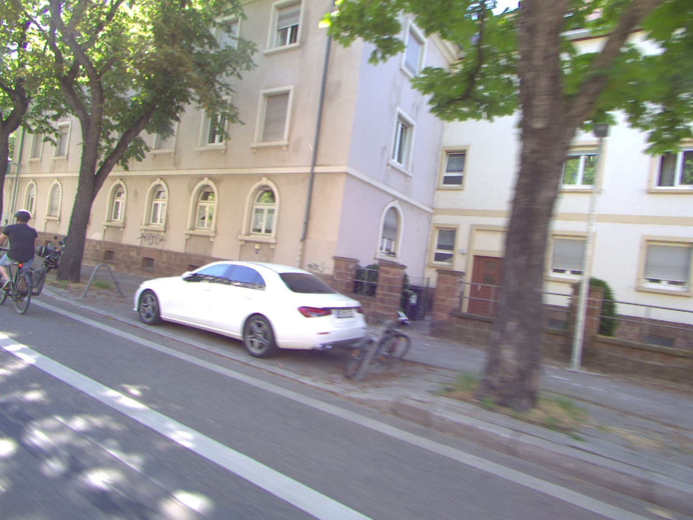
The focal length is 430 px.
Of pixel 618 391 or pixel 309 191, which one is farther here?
pixel 309 191

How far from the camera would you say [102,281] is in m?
14.9

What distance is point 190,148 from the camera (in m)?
16.6

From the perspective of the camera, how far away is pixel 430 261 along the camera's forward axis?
16939 mm

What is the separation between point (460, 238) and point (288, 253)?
6.92m

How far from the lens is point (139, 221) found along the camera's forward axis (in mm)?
18225

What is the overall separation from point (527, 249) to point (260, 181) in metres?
10.8

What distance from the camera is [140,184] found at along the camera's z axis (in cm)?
1842

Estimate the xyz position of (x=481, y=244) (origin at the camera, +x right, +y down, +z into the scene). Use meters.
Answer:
(5.11, -0.57, 15.85)

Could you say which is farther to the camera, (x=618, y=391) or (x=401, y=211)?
(x=401, y=211)

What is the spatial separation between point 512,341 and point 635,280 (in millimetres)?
10627

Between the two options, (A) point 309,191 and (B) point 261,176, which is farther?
(B) point 261,176

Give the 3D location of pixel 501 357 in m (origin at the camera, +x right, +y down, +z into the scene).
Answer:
(1.86, 1.12, 4.98)

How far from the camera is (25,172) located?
2546 cm

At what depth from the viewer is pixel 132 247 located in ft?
59.9

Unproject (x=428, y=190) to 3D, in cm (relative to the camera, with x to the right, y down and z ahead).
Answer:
(321, -261, 1667)

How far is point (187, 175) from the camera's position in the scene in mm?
16465

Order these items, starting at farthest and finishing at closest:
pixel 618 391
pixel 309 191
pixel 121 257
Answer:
pixel 121 257 > pixel 309 191 > pixel 618 391

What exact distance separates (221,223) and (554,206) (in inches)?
486

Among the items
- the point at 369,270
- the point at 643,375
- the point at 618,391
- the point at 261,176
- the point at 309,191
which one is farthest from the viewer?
the point at 261,176

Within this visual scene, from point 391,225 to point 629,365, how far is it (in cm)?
856

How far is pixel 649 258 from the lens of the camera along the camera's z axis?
42.3ft

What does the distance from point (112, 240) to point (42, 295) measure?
41.7 ft
